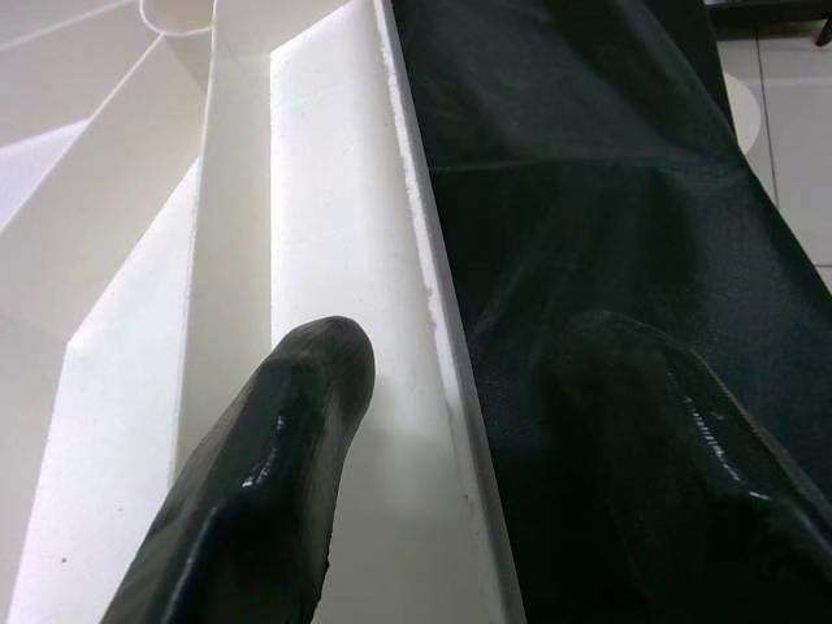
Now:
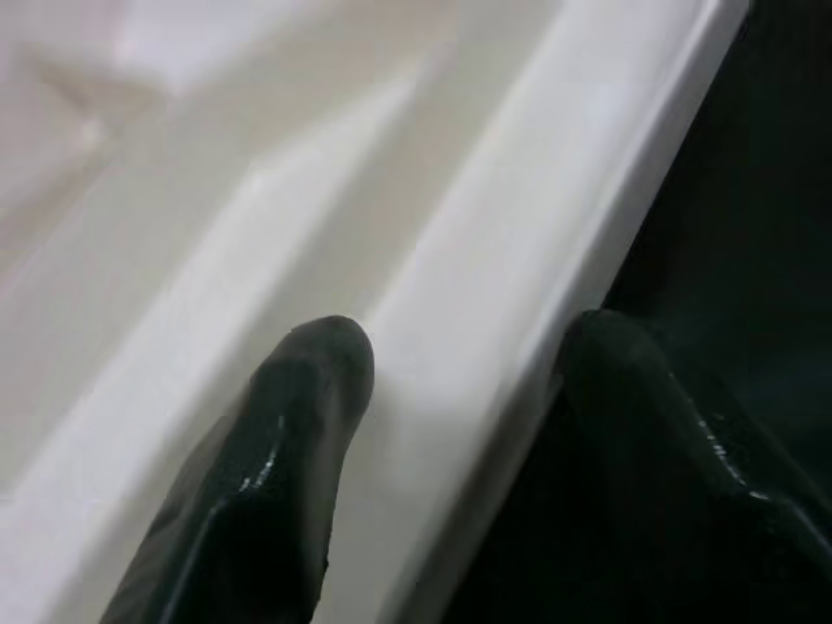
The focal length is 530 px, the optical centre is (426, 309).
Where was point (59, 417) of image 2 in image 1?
out of view
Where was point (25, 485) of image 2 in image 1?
out of view
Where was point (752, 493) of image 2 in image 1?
on the gripper
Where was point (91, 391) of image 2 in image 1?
out of view
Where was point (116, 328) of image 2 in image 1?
out of view
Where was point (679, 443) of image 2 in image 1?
on the gripper
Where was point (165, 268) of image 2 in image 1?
out of view
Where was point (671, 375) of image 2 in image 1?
on the gripper
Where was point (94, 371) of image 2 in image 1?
out of view
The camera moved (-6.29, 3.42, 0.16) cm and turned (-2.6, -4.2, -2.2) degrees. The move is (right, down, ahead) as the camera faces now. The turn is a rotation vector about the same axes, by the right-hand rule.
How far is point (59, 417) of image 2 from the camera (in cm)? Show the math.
In image 1: out of view, so can't triangulate
Estimated depth ~ 14.9 cm
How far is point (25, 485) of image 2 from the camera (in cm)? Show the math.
In image 1: out of view, so can't triangulate
Estimated depth ~ 13.8 cm
